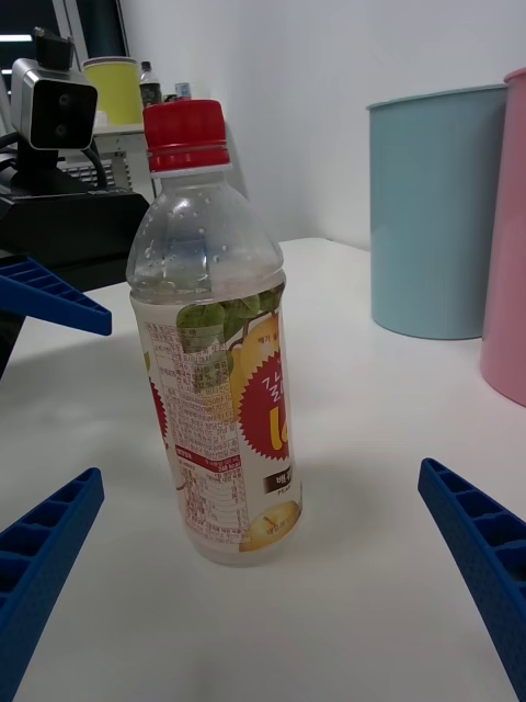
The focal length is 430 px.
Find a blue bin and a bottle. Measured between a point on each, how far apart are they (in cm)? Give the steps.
Blue bin: pixel (433, 179), depth: about 37.3 cm
Bottle: pixel (207, 293), depth: about 15.9 cm
Gap across the image: about 21.5 cm
Depth gap = 37.3 - 15.9 = 21.4 cm
Straight-line distance = sqrt(gap across the image^2 + depth gap^2) = sqrt(21.5^2 + 21.4^2) = 30.3 cm
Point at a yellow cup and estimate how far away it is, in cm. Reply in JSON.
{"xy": [117, 83], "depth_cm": 147.2}
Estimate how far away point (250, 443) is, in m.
0.190
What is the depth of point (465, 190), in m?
0.366
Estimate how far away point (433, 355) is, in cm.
40.4
